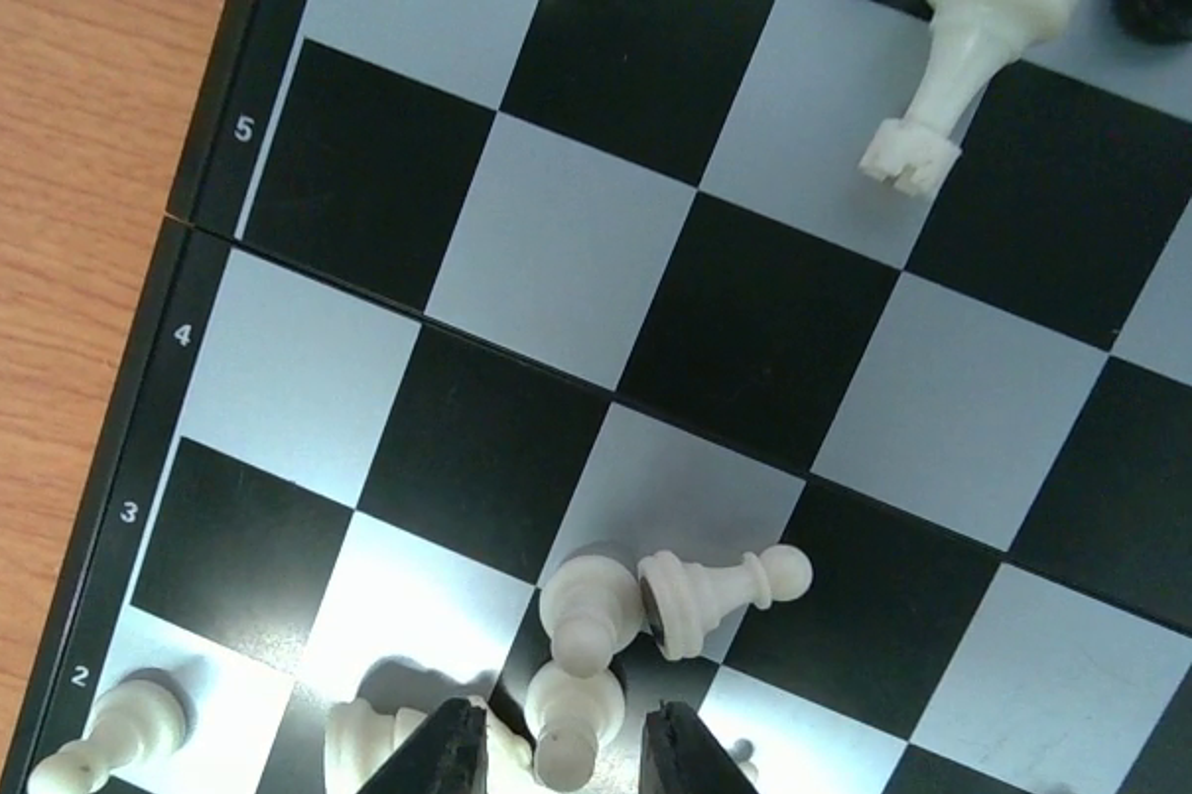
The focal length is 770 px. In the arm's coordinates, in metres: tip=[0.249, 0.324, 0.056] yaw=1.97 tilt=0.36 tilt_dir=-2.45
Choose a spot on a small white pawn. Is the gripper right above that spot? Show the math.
Small white pawn: at (572, 714)
Spot straight below the gripper: (582, 690)
Offset right in the image: about -0.002 m
Offset up in the image: about -0.005 m
Image right, in the arm's axes = (cos(yaw), sin(yaw)) = (cos(1.97), sin(1.97)) = (-0.389, 0.921)
Image up, in the arm's axes = (-sin(yaw), cos(yaw)) = (-0.921, -0.389)
Move = offset right * image right + offset up * image up = -0.002 * (-0.389, 0.921) + (-0.005) * (-0.921, -0.389) = (0.005, 0.000) m
New position = tip + move = (0.249, 0.324) + (0.005, 0.000) = (0.254, 0.324) m
Distance to move = sqrt(0.005^2 + 0.000^2) = 0.005 m
Lined up (within 0.02 m)? 0.005 < 0.02, so yes
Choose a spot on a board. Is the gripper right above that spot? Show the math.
Board: at (525, 280)
Spot straight below the gripper: (582, 690)
Offset right in the image: about -0.009 m
Offset up in the image: about 0.058 m
Image right, in the arm's axes = (cos(yaw), sin(yaw)) = (cos(1.97), sin(1.97)) = (-0.389, 0.921)
Image up, in the arm's axes = (-sin(yaw), cos(yaw)) = (-0.921, -0.389)
Move = offset right * image right + offset up * image up = -0.009 * (-0.389, 0.921) + 0.058 * (-0.921, -0.389) = (-0.050, -0.031) m
New position = tip + move = (0.249, 0.324) + (-0.050, -0.031) = (0.199, 0.293) m
Distance to move = sqrt((-0.050)^2 + (-0.031)^2) = 0.059 m
Lined up (within 0.02 m)? 0.059 >= 0.02, so no
